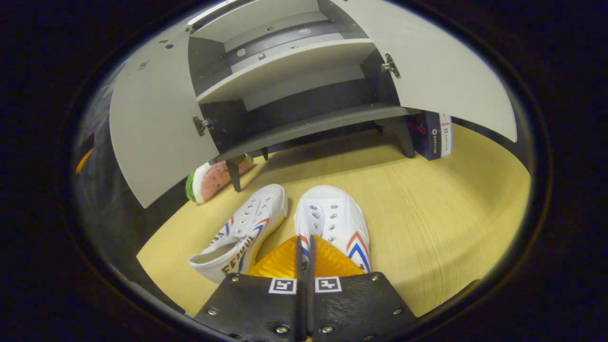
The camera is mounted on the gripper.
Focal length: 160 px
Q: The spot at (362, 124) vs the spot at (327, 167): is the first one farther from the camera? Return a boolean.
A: true
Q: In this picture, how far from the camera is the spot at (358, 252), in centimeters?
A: around 11.5 cm
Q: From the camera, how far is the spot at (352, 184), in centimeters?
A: around 27.4 cm
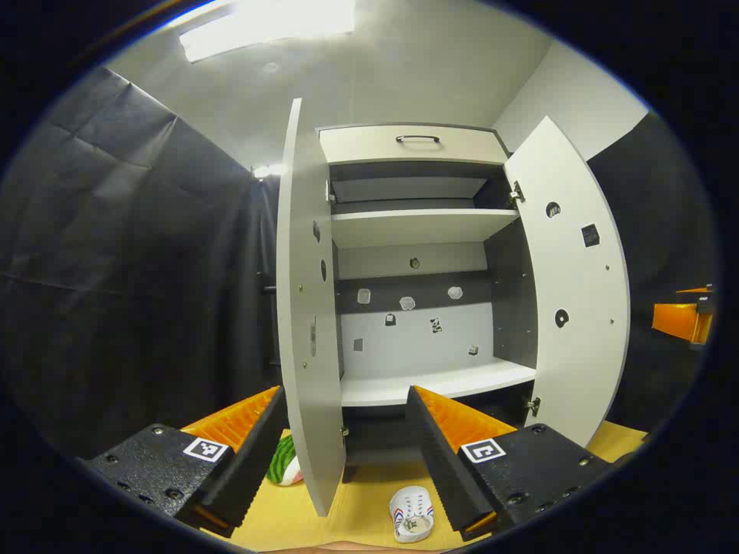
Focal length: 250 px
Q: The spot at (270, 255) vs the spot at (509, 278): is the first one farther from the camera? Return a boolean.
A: true
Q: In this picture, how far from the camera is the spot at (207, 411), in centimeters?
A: around 48.5 cm
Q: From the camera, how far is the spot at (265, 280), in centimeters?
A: around 90.5 cm
